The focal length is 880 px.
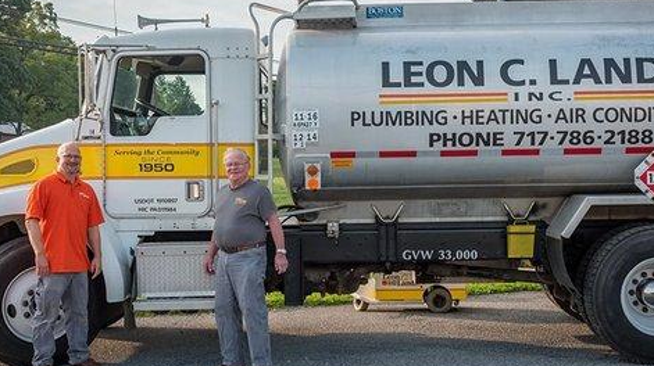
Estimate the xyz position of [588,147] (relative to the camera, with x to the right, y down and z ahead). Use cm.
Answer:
(217, -29, 733)

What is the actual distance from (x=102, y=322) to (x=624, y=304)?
435cm

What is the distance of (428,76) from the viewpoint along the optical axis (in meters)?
7.28

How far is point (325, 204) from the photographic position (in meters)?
7.57

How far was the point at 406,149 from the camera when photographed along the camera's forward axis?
728 centimetres

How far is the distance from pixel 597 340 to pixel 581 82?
2.49 m

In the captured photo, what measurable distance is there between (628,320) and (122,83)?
469 centimetres

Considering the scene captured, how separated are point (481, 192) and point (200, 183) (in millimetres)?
2388

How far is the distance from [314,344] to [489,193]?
210cm

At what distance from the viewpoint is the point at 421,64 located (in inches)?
287

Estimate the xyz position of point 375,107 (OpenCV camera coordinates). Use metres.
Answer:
(0.40, -0.62, 7.22)

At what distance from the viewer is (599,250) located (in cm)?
746

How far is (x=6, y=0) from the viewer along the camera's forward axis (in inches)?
2132

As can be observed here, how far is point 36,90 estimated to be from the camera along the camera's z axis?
67281 millimetres

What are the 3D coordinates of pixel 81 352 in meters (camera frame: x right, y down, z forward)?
(-1.94, 1.34, 6.96)

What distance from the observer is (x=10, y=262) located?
716 cm

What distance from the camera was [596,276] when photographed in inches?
288

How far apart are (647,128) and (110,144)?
4499 millimetres
